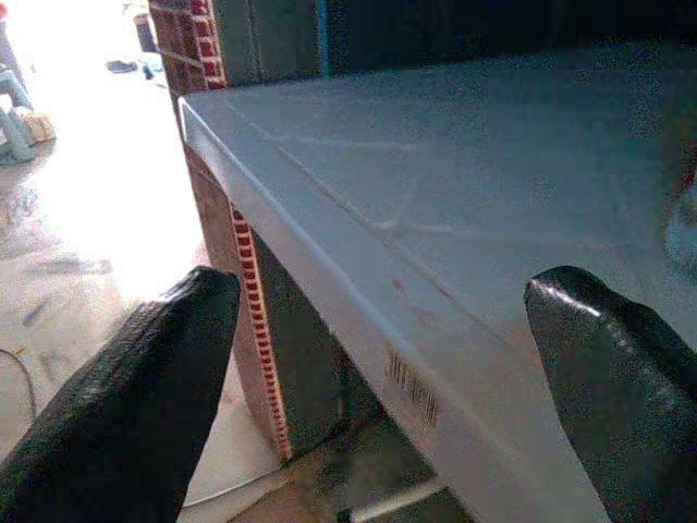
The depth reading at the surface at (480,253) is 195mm.
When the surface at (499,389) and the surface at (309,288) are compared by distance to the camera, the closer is the surface at (499,389).
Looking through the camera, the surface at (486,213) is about 226mm away.
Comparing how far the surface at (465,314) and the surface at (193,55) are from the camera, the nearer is the surface at (465,314).
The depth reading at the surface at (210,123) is 349mm.
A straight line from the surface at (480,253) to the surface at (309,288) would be 80mm long.
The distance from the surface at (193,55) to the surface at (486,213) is 367mm.
